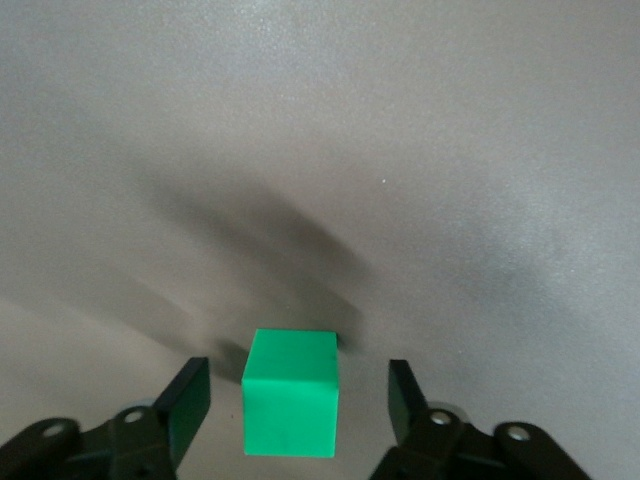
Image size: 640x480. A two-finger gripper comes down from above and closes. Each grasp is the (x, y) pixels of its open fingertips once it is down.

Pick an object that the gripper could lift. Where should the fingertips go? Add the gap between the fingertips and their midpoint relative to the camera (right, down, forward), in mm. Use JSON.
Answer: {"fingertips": [[228, 363], [363, 368]], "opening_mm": 53, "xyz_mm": [-11, 48, 152]}

